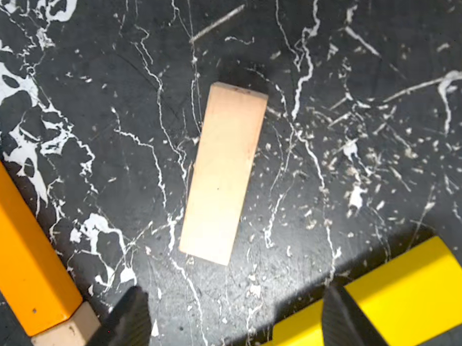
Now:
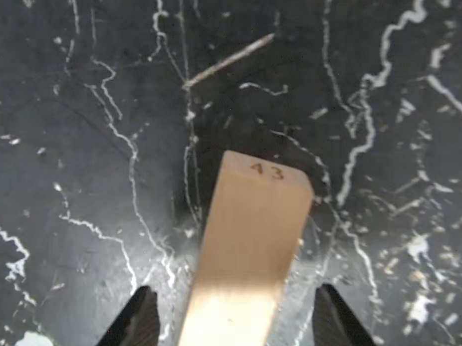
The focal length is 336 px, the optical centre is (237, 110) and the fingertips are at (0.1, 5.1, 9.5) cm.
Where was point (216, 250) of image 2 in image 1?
[208, 139]
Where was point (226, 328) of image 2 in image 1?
[216, 194]
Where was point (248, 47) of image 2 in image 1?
[229, 14]
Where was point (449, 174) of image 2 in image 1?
[366, 95]
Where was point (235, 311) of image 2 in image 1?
[221, 182]
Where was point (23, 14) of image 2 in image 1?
[96, 0]
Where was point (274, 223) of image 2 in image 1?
[243, 121]
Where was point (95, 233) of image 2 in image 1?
[136, 141]
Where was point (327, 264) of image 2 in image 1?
[288, 162]
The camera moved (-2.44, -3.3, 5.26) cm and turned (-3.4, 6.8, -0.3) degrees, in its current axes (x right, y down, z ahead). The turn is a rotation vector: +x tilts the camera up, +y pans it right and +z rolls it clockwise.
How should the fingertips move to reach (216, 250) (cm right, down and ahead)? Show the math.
In image 1: (208, 139)
Lens distortion: small
Without the rotation = (208, 139) rotated by (3.4, -6.8, 0.3) degrees = (167, 119)
Disparity in y = 119 − 250 = -131 px
Pixels from centre = 119 − 110 = 9 px
Depth = (focal length × move down − pixels from centre × move ahead) ÷ disparity = (336 × (-3.3) − 9 × 5.26) ÷ (-131) = (-1108.8 − 47.34) ÷ (-131) = -1156.14 ÷ (-131) = 8.8 cm
Right of the camera ≈ -0.6 cm
Down from the camera ≈ 3.4 cm
Offset = (right, down, depth) − fingertips = (-0.6, 3.4, 8.8) − (0.1, 5.1, 9.5) = (-0.7, -1.7, -0.7) cm
Between the fingers? maybe
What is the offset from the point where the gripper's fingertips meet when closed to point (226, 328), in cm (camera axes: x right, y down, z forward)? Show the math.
In image 1: (216, 194)
Lens distortion: small
Without the rotation = (216, 194) rotated by (3.4, -6.8, 0.3) degrees = (176, 174)
Disparity in y = 174 − 328 = -154 px
Pixels from centre = 174 − 110 = 64 px
Depth = (focal length × move down − pixels from centre × move ahead) ÷ disparity = (336 × (-3.3) − 64 × 5.26) ÷ (-154) = (-1108.8 − 336.64) ÷ (-154) = -1445.44 ÷ (-154) = 9.4 cm
Right of the camera ≈ -0.3 cm
Down from the camera ≈ 5.7 cm
Offset = (right, down, depth) − fingertips = (-0.3, 5.7, 9.4) − (0.1, 5.1, 9.5) = (-0.4, 0.6, -0.1) cm
Between the fingers? yes
